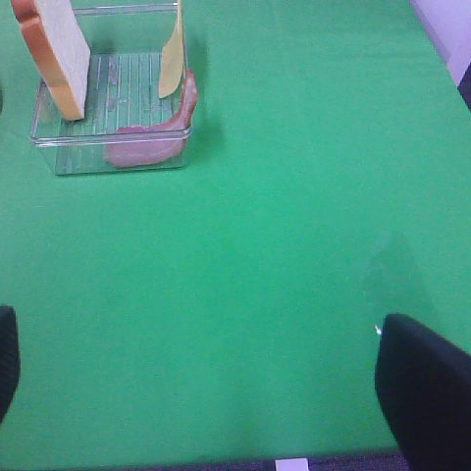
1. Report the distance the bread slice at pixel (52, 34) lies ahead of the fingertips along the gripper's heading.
34.3 cm
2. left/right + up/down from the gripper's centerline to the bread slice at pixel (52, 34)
left by 11.8 cm and up by 6.8 cm
